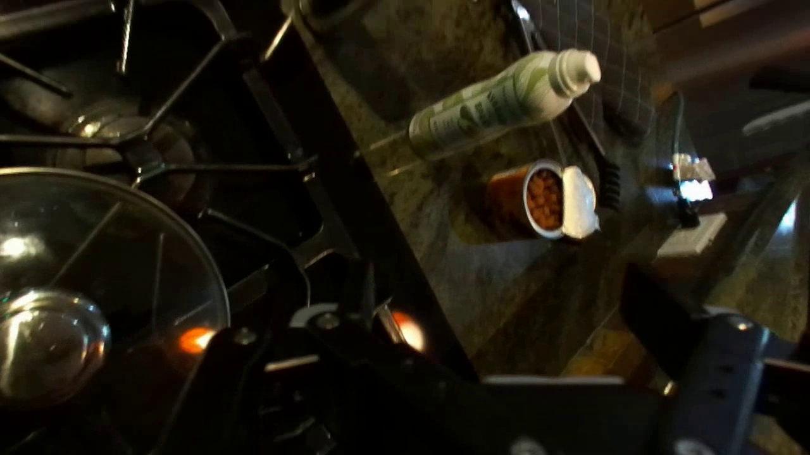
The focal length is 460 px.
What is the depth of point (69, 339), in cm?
24.4
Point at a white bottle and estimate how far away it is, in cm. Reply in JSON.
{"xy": [527, 95], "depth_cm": 35.8}
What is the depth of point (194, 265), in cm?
30.1
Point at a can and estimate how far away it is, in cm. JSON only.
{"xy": [507, 196], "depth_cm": 52.0}
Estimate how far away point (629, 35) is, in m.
0.75
